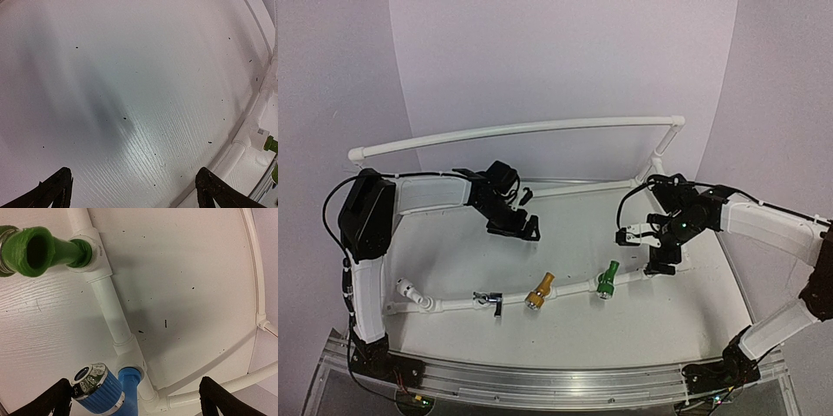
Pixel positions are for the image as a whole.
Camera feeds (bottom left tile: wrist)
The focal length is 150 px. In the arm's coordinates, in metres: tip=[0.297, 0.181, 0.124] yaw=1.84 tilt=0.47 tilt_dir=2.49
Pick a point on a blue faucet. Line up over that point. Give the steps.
Blue faucet: pixel (102, 392)
Where the gripper would land: (104, 333)
Error right in the image ≈ -0.025 m
Error up in the image ≈ -0.003 m
Image right, in the arm's axes = (cos(yaw), sin(yaw)) = (cos(1.84), sin(1.84)) = (-0.266, 0.964)
Image up, in the arm's axes = (-sin(yaw), cos(yaw)) = (-0.964, -0.266)
Move = error right * image right + error up * image up = -0.025 * (-0.266, 0.964) + (-0.003) * (-0.964, -0.266) = (0.010, -0.023) m
Target = tip + move = (0.297, 0.181) + (0.010, -0.023) = (0.307, 0.158) m
Length of the move = sqrt(0.010^2 + (-0.023)^2) = 0.025 m
Lined up to begin with (within 0.02 m)? 0.025 >= 0.02, so no
